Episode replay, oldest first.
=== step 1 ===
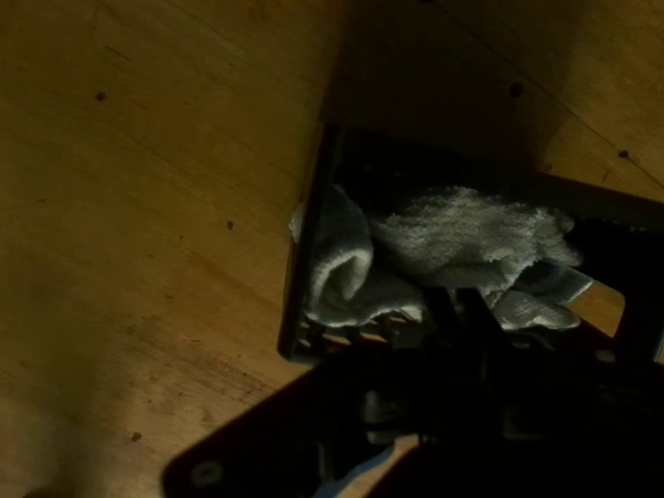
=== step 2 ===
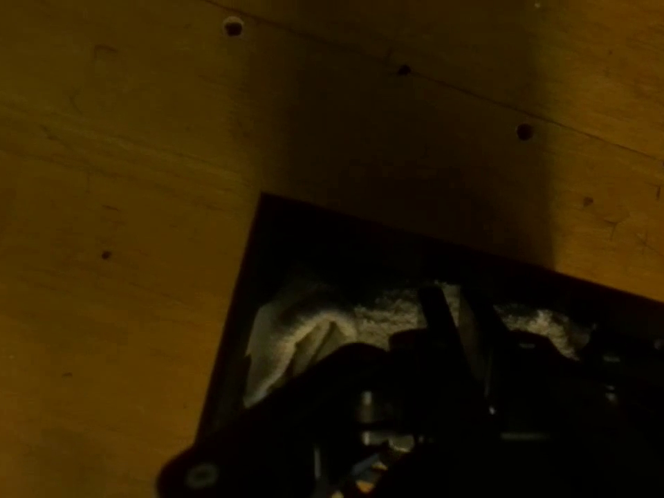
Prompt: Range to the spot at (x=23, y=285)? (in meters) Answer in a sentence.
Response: Its depth is about 0.270 meters.

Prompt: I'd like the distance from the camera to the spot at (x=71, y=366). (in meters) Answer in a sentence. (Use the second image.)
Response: It's 0.270 meters away.

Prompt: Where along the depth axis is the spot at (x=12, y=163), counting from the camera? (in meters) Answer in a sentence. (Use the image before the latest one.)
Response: I'd say 0.278 meters.

